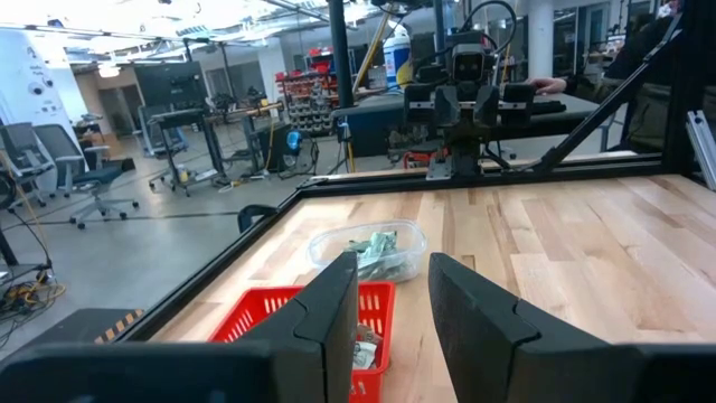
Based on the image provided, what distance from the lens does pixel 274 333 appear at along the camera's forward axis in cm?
6.0

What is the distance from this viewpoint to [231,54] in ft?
12.832

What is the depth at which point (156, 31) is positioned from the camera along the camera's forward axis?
384.5 cm

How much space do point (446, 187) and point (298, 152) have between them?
3.107 meters

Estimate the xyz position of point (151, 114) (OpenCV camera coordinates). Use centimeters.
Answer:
(-191.5, -83.0, 328.0)

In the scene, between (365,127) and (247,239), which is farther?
(365,127)

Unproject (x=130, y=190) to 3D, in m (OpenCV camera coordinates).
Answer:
(-2.428, -0.157, 3.775)

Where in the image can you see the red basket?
(382, 308)

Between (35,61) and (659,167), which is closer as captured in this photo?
(659,167)

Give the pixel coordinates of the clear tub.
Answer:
(375, 252)

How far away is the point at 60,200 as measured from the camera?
3.813m

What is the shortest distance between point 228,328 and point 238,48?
13.777 feet

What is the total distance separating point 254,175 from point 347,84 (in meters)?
2.685

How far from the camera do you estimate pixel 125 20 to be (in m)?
3.804

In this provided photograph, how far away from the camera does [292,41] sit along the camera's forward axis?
3886 millimetres

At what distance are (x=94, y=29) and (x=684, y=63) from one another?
4.937 meters

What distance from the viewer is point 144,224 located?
284.3 cm

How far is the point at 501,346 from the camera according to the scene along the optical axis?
62 millimetres

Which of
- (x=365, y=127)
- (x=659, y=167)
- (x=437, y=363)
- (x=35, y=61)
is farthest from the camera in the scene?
(x=35, y=61)
